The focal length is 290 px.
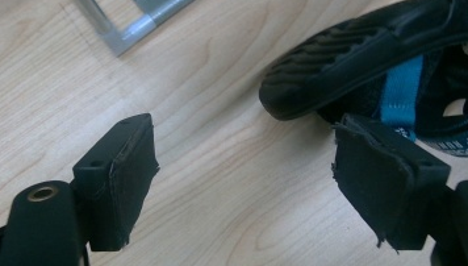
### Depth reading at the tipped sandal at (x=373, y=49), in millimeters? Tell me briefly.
116 mm, roughly.

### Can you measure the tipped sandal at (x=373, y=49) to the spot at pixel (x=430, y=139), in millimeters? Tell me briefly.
~72 mm

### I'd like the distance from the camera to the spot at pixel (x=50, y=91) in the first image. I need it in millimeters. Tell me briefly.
Close to 194 mm.

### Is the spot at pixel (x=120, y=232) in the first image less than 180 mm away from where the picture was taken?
Yes

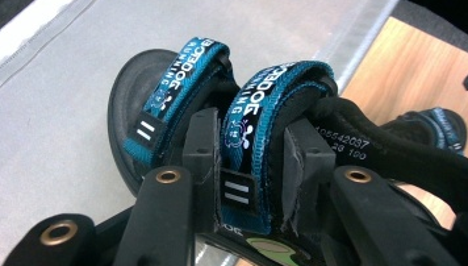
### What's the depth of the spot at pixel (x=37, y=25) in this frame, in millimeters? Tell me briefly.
I'd estimate 250 mm.

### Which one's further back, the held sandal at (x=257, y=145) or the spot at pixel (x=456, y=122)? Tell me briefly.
The spot at pixel (x=456, y=122), it's more distant.

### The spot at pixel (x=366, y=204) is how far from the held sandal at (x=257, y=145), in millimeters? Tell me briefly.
38 mm or so.

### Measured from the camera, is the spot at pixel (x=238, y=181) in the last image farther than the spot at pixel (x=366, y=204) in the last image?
Yes

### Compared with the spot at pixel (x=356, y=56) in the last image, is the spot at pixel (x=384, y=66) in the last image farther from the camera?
Yes

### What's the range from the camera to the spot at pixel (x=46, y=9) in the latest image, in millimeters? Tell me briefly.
The camera is 255 mm from the spot at pixel (x=46, y=9) in the latest image.

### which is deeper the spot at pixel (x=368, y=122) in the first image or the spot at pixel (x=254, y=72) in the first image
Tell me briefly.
The spot at pixel (x=254, y=72) in the first image is further.

